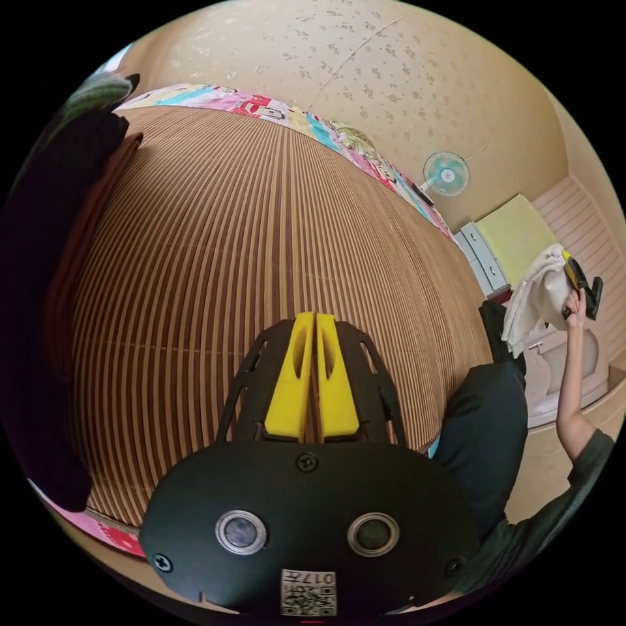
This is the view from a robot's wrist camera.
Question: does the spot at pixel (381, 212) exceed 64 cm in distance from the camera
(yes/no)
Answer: No

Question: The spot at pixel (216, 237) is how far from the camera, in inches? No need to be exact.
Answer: 6 in

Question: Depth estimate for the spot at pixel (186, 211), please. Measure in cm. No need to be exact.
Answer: 15 cm

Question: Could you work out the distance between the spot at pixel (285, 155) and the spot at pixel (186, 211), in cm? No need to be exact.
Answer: 30 cm

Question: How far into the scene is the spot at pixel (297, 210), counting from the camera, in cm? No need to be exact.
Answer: 24 cm

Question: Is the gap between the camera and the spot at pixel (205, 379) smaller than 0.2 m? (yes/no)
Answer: Yes

